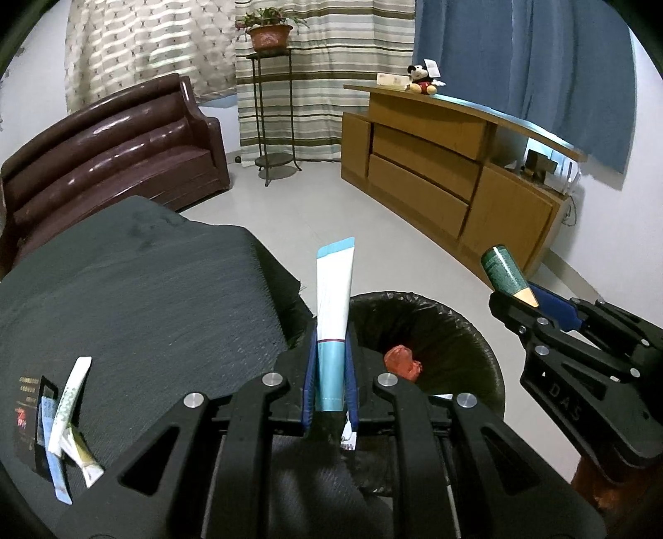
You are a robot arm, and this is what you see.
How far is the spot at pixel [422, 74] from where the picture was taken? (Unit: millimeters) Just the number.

919

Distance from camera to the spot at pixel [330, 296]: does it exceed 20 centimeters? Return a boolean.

False

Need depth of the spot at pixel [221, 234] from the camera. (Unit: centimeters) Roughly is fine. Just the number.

23

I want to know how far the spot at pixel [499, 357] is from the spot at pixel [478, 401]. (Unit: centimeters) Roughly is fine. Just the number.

87

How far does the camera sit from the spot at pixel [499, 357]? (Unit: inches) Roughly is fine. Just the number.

27

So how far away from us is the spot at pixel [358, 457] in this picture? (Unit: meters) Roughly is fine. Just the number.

0.22

